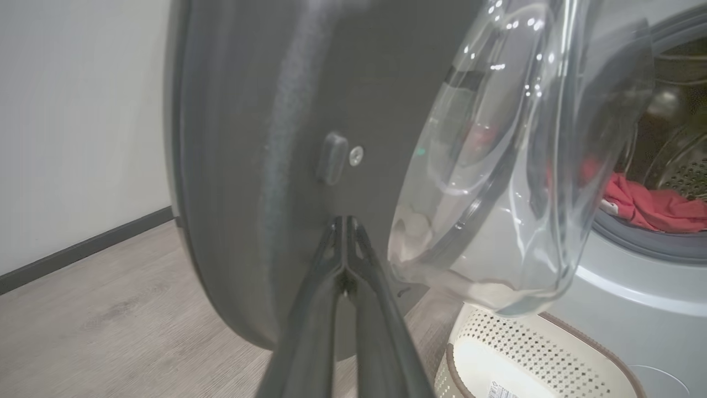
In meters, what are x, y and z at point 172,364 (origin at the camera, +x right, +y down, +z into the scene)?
(-0.350, 0.299, 0.508)

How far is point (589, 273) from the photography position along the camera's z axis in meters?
0.478

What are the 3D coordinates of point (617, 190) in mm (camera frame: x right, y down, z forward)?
(468, -34, 465)

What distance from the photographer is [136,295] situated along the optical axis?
605 millimetres

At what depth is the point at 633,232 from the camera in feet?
1.388

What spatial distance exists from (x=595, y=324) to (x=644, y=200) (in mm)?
247

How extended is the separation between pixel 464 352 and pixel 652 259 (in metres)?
0.379

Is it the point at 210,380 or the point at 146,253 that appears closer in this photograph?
the point at 210,380

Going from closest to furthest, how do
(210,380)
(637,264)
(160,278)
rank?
(637,264) < (210,380) < (160,278)

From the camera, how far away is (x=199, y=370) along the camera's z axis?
0.508m

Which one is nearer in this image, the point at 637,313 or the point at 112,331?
the point at 637,313

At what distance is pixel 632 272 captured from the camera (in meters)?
0.437

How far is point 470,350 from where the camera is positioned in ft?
1.958

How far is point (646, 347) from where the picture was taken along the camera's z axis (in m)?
0.462

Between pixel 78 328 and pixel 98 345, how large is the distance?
0.069 meters

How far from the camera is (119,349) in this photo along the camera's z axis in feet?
1.682

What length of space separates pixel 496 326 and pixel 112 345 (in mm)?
795

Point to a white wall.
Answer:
(83, 110)
